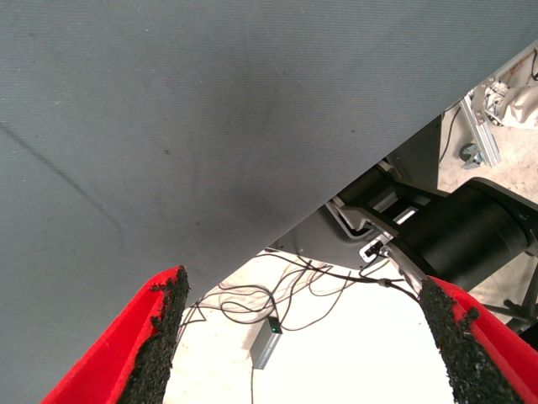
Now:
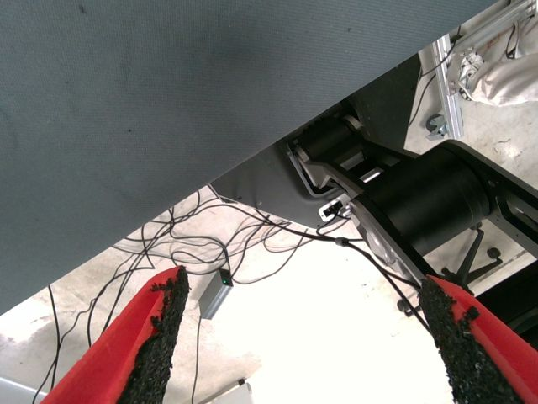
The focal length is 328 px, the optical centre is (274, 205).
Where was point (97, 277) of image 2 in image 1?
hidden
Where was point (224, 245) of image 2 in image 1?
[271, 292]
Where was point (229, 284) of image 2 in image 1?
[279, 332]
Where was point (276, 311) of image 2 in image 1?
[329, 358]
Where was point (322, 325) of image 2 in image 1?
[379, 370]
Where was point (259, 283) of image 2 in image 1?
[308, 328]
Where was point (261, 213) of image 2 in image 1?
[303, 259]
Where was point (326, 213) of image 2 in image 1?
[367, 253]
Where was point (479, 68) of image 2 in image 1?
[505, 95]
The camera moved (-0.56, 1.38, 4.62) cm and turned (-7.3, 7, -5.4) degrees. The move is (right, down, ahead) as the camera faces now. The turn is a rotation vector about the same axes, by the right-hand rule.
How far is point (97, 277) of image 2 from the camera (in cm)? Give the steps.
Match in image 1: hidden, so can't triangulate
Depth by eye ≈ 120.6 cm
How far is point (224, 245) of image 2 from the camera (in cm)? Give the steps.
Match in image 1: (271, 292)
Lens distortion: small
Corrected for the turn = (271, 292) rotated by (7.3, -7, 5.4) degrees = (225, 247)
Shift in y = 247 − 245 = 2 px, too small to triangulate
Depth by eye ≈ 131.7 cm
